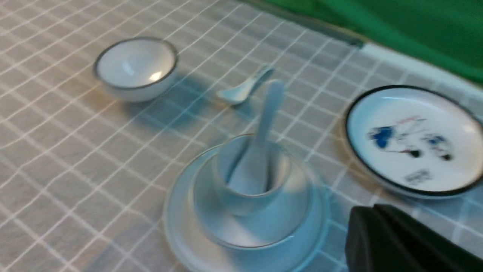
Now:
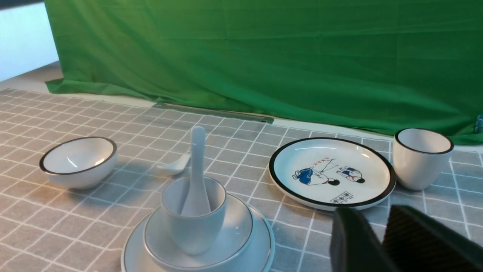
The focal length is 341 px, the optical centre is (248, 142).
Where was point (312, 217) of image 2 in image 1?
[376, 194]
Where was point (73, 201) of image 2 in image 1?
[125, 115]
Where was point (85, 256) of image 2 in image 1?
[130, 188]
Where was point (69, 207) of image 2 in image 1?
[121, 122]
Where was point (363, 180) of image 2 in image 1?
[452, 158]
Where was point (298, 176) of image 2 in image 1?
[373, 136]
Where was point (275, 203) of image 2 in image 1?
[338, 166]
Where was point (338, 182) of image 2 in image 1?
[419, 153]
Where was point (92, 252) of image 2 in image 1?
[137, 185]
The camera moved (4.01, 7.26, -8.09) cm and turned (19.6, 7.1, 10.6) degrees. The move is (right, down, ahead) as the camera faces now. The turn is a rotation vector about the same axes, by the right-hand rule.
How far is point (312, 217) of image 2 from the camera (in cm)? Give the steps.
Match in image 1: (376, 194)
Lens distortion: small
With the camera's turn undone = (376, 194) rotated by (-19.6, -7.1, -10.6) degrees = (359, 296)
Disparity in y = 296 − 217 = 79 px
Pixels from centre = 296 − 142 = 154 px
Depth = (focal length × move down − pixels from centre × move ahead) / disparity = (341 × 7.26 − 154 × (-8.09)) / 79 = (2475.66 − (-1245.86)) / 79 = 3721.52 / 79 = 47.1 cm
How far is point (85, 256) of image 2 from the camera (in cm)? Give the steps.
Match in image 1: (130, 188)
Lens distortion: small
With the camera's turn undone = (130, 188) rotated by (-19.6, -7.1, -10.6) degrees = (85, 355)
Disparity in y = 355 − 256 = 99 px
Pixels from centre = 355 − 142 = 213 px
Depth = (focal length × move down − pixels from centre × move ahead) / disparity = (341 × 7.26 − 213 × (-8.09)) / 99 = (2475.66 − (-1723.17)) / 99 = 4198.83 / 99 = 42.4 cm
